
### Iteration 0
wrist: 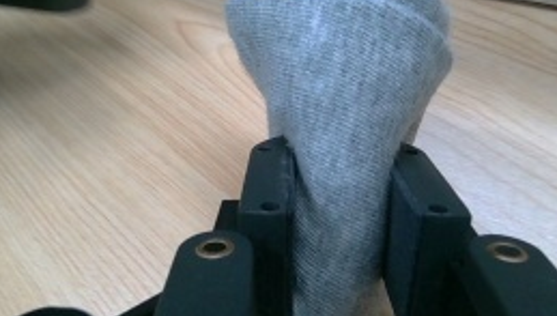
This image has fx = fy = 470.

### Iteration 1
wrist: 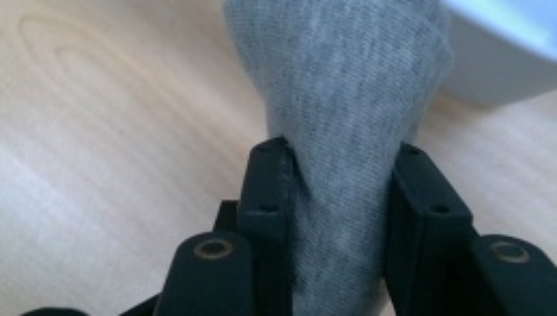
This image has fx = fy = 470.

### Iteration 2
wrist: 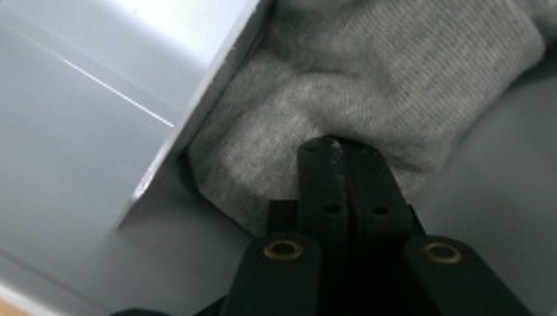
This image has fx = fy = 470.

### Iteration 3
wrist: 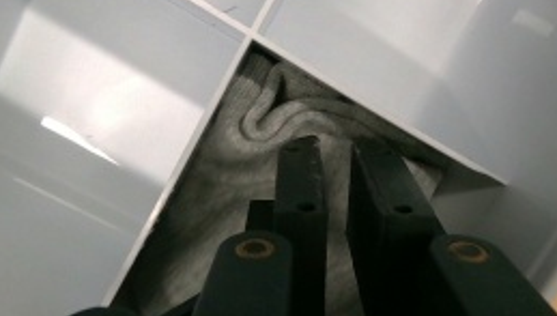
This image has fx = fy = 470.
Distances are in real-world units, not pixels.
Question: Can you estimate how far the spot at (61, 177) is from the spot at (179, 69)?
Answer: Roughly 1.9 in in a straight line.

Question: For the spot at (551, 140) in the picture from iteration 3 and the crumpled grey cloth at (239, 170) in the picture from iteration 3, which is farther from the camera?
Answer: My answer is the crumpled grey cloth at (239, 170) in the picture from iteration 3.

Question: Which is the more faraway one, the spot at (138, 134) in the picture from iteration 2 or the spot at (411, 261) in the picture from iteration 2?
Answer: The farther one is the spot at (138, 134) in the picture from iteration 2.

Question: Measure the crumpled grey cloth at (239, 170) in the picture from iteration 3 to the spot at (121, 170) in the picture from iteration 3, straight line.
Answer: Around 1.7 in.

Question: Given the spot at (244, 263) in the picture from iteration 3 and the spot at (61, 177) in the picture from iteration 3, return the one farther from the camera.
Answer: The farther one is the spot at (61, 177) in the picture from iteration 3.

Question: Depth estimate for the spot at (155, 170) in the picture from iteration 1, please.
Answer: Depth: 7.9 in.

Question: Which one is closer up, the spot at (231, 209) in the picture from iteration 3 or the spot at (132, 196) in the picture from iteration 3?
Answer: The spot at (231, 209) in the picture from iteration 3 sits closer.

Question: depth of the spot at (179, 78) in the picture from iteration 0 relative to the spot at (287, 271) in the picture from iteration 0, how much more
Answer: Just about 4.6 in.

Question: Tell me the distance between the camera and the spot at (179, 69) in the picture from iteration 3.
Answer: Its depth is about 5.5 in.

